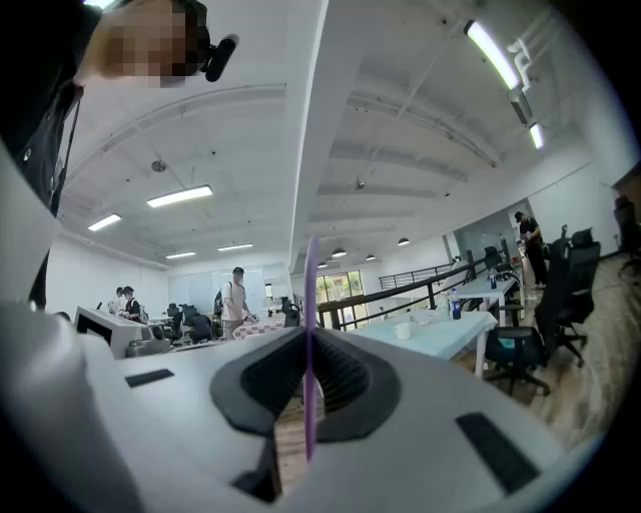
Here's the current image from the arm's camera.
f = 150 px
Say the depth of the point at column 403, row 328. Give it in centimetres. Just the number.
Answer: 84
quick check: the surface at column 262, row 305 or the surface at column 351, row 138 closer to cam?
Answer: surface at column 351, row 138
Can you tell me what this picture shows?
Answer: It shows a large white room seen through a fisheye lens, with a gripper in the foreground, people standing around, and tables and chairs on a wood-look floor.
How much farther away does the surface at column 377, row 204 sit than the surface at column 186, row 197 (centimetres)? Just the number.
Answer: 323
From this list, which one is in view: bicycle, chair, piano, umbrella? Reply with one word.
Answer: Chair
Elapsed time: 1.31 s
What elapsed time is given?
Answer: The elapsed time given is 1.31 s.
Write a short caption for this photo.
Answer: A wide-angle view of a bright office space with desks, black chairs and several people.
